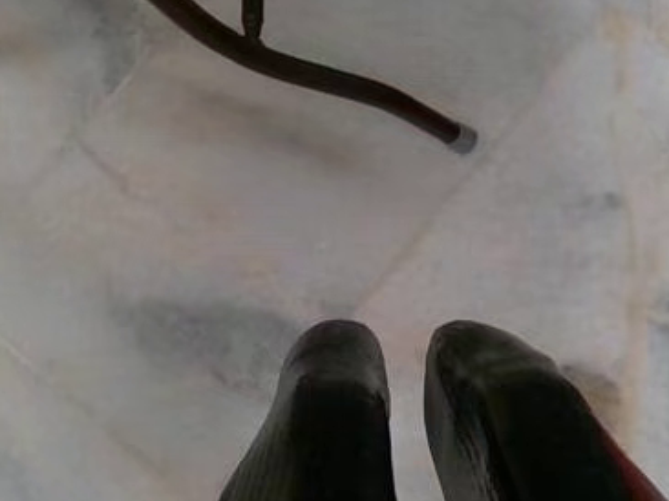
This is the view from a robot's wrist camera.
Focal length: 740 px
* **depth excess of the surface at <114, 315> over the surface at <525, 372> (cm):** 60.5
* **the surface at <534, 297> distance to camera (cm):** 71.3
* **nearer item, the surface at <494, 447> vs the surface at <576, 233>:** surface at <494, 447>
* **the surface at <75, 331>–the surface at <114, 315> distance (cm):** 3.9
* **the surface at <534, 297> to the surface at <576, 233> straight line (cm):** 7.8
* **the surface at <2, 238> observed depth (cm):** 69.5
